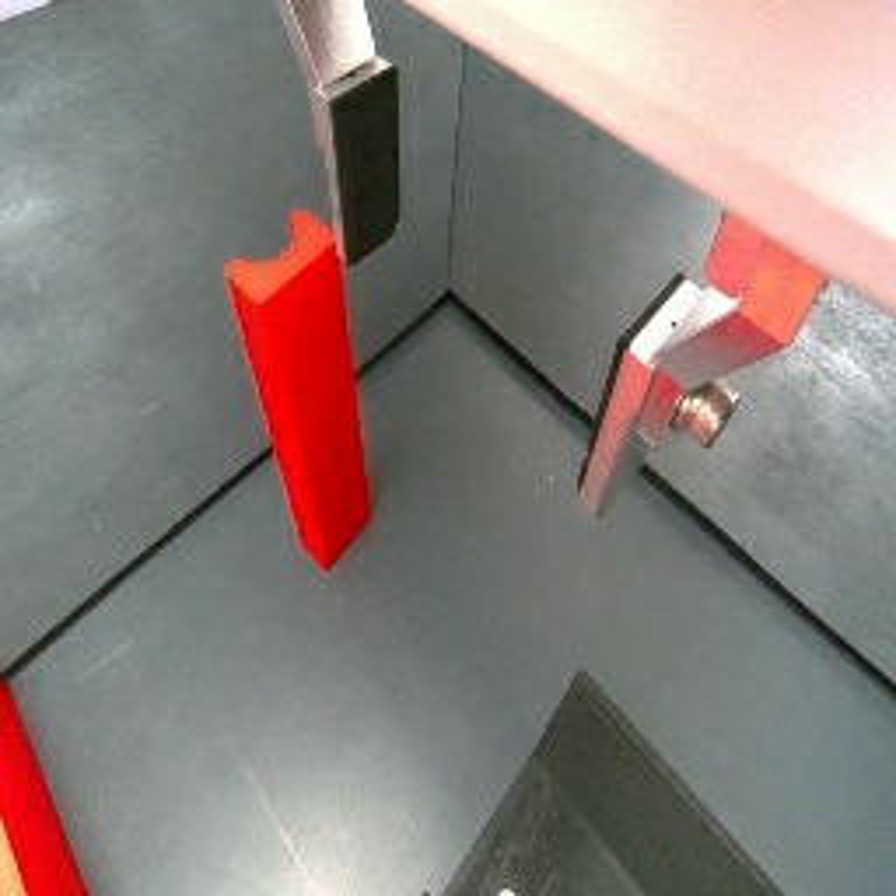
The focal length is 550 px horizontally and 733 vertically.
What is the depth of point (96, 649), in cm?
29.1
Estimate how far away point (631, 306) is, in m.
0.335
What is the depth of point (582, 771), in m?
0.247
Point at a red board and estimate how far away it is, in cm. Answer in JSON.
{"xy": [292, 309], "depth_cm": 20.7}
